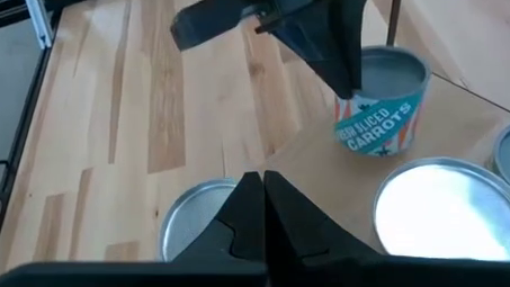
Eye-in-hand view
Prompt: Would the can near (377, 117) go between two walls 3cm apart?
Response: Nope.

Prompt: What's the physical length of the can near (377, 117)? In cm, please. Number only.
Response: 8.5

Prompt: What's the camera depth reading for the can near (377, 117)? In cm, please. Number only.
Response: 26.2

